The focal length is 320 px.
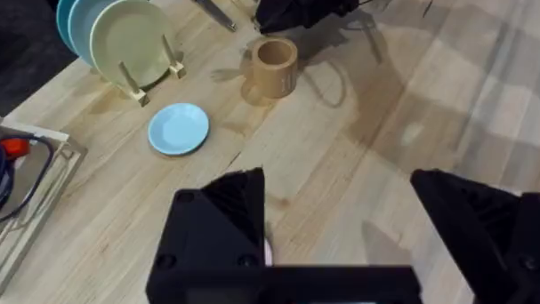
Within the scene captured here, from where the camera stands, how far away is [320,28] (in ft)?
1.699

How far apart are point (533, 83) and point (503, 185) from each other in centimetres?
17.8

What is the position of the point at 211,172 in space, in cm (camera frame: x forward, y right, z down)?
(40.0, -7.3, 2.5)

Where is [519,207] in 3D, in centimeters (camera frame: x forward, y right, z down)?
(12.4, 9.5, 2.1)

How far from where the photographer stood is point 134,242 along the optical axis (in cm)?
36.1

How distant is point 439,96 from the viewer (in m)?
0.446

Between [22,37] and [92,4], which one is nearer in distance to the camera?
[92,4]

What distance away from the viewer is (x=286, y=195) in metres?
0.383

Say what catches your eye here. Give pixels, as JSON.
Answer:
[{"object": "wire basket", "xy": [19, 185]}]

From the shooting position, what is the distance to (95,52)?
383 mm

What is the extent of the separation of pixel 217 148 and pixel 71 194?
18.5cm

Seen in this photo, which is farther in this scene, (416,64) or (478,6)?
(478,6)

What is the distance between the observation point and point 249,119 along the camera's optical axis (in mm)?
437

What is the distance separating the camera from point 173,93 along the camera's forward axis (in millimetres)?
463

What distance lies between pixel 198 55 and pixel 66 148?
0.227 meters

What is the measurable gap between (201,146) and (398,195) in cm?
24.9

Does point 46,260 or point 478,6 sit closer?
point 46,260

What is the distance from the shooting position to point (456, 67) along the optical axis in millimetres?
471
